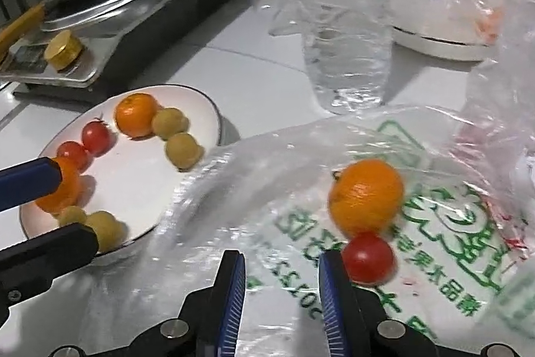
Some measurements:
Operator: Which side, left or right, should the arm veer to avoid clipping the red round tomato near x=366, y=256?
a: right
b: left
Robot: b
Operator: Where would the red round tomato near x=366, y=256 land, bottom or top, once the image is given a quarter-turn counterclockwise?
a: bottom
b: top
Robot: b
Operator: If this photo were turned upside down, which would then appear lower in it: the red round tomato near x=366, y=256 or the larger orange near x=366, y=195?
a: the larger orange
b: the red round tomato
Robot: a
